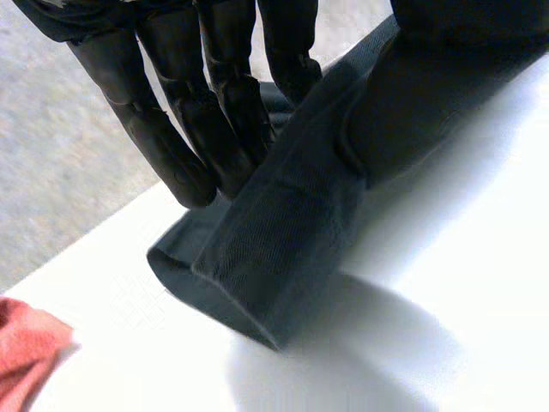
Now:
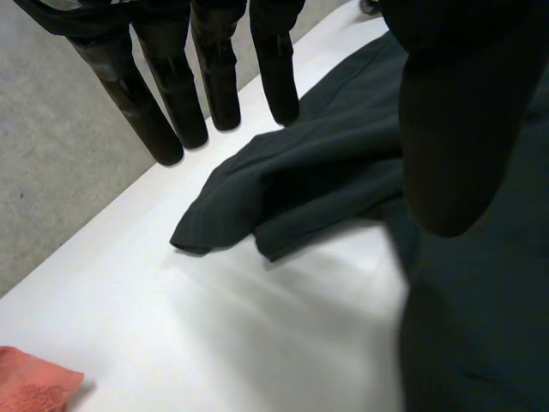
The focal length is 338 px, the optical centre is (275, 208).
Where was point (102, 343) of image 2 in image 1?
[103, 308]
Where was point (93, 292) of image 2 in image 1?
[108, 265]
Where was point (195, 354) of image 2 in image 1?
[183, 319]
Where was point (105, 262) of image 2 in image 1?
[126, 241]
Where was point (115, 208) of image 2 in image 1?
[147, 197]
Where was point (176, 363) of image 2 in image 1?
[163, 327]
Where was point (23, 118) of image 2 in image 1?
[76, 107]
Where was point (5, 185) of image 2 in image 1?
[52, 167]
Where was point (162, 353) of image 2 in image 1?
[153, 317]
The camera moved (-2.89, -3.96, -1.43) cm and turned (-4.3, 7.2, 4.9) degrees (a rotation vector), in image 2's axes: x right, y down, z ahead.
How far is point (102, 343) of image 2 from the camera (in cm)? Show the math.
In image 1: (103, 308)
Lens distortion: small
With the camera's turn undone = (103, 308) rotated by (4.3, -7.2, -4.9) degrees = (59, 304)
Parallax in x = 59 − 102 = -43 px
Pixels from centre = 59 − 275 = -216 px
Depth = (focal length × move right − pixels from centre × move ahead) / parallax = (338 × (-2.89) − (-216) × (-1.43)) / (-43) = (-976.82 − 308.88) / (-43) = -1285.7 / (-43) = 29.9 cm
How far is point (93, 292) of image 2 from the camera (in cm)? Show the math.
In image 1: (108, 265)
Lens distortion: small
With the camera's turn undone = (108, 265) rotated by (4.3, -7.2, -4.9) degrees = (59, 259)
Parallax in x = 59 − 93 = -34 px
Pixels from centre = 59 − 275 = -216 px
Depth = (focal length × move right − pixels from centre × move ahead) / parallax = (338 × (-2.89) − (-216) × (-1.43)) / (-34) = (-976.82 − 308.88) / (-34) = -1285.7 / (-34) = 37.8 cm
